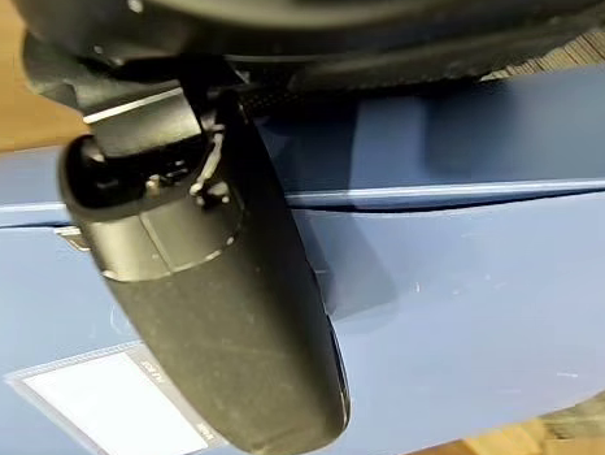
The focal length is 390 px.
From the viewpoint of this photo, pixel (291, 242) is 7.0 centimetres away.
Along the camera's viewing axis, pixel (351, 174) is 8.2 centimetres out.
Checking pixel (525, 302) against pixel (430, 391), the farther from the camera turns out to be pixel (430, 391).
